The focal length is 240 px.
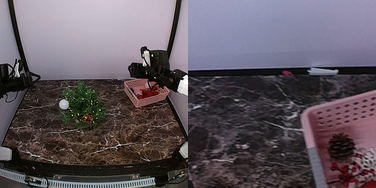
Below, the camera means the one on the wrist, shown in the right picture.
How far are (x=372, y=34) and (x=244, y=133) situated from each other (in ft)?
1.032

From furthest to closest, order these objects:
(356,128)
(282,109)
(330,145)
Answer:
(282,109), (356,128), (330,145)

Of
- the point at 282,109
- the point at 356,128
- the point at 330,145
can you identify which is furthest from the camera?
the point at 282,109

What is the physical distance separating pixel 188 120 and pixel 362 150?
35.8 centimetres

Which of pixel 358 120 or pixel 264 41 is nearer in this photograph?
pixel 358 120

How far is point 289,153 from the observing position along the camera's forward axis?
416mm

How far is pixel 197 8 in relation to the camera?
45.4 centimetres

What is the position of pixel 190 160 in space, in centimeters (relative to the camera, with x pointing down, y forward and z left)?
(13.1, 44.3, 18.0)

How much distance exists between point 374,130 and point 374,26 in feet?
0.642

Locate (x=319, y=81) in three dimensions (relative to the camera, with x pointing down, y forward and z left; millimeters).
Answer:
(-25, 496, -77)

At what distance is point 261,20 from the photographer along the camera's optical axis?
1.507 feet

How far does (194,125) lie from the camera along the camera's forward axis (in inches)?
19.32

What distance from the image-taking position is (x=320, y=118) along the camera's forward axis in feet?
1.250

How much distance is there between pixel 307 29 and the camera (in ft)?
1.513

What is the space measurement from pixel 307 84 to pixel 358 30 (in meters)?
0.150

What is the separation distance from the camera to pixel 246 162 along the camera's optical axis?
0.421 meters

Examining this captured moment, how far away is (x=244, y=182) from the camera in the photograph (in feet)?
1.309

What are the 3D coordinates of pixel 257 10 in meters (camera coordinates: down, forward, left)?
(-0.158, 0.442, 0.049)

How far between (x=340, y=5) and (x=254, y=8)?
0.160 metres

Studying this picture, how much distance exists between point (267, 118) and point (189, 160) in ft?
0.580

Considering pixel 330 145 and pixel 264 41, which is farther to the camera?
pixel 264 41

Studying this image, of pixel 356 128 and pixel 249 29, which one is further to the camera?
pixel 249 29

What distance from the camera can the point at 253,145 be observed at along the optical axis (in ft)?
1.439
